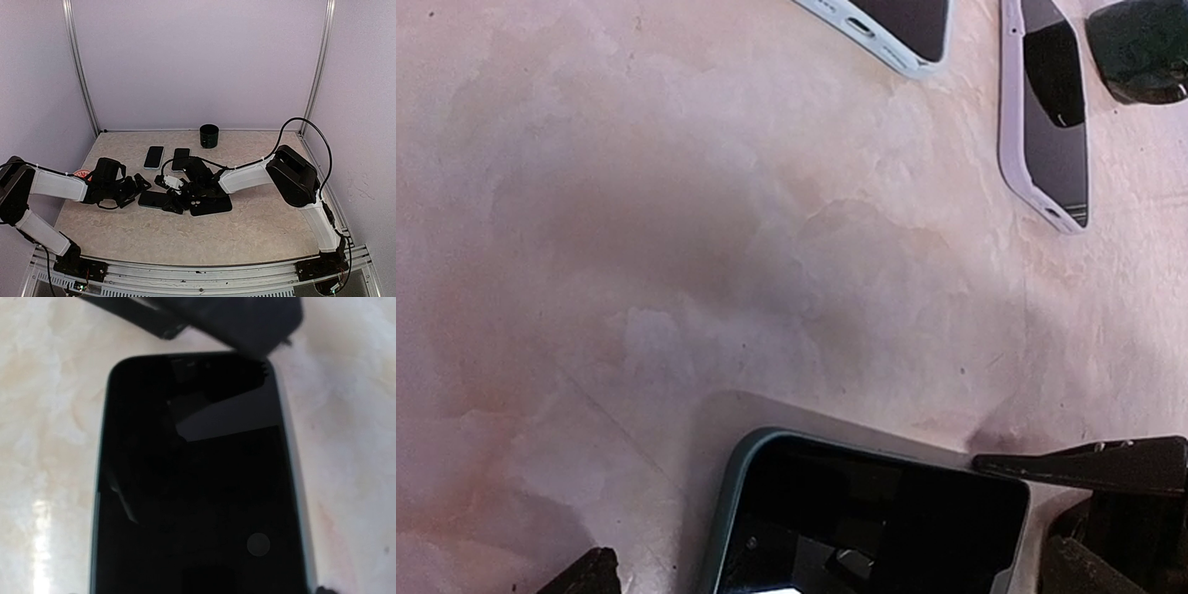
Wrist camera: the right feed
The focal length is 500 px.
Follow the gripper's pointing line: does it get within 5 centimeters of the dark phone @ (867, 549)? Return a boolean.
true
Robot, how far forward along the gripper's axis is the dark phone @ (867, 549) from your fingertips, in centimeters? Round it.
Around 3 centimeters forward.
